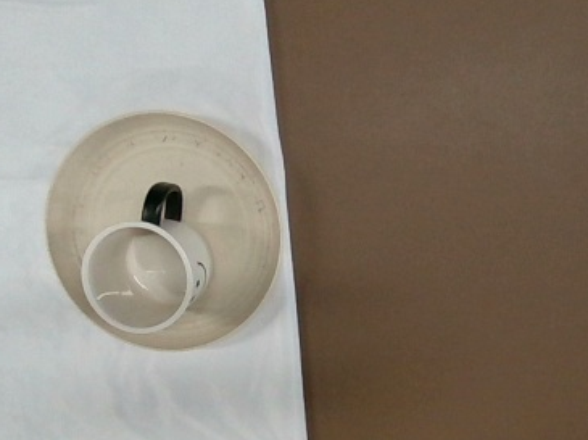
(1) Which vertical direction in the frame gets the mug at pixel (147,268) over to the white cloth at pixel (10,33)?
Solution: Up.
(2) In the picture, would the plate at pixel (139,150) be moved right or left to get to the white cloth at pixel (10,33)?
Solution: Left.
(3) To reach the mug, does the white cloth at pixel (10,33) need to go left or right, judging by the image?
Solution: Right.
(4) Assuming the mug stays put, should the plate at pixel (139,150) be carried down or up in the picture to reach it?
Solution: Down.
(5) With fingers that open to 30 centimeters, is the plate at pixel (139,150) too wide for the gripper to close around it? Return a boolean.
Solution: False
